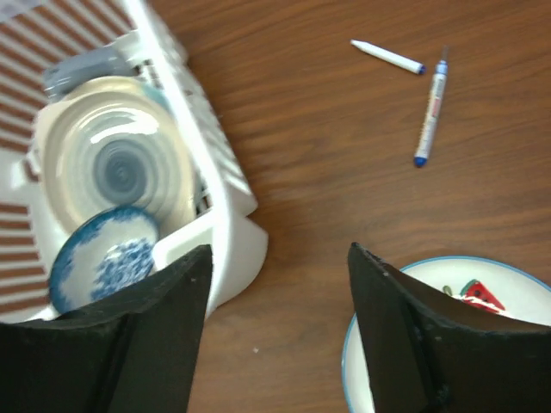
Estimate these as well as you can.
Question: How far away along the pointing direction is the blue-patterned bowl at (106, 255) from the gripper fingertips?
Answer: 11.4cm

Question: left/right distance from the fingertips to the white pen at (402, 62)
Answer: 12.5cm right

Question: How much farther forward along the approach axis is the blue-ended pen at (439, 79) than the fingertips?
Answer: 23.3cm

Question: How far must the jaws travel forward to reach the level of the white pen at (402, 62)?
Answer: 25.8cm

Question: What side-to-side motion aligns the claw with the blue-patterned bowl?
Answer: 19.0cm left

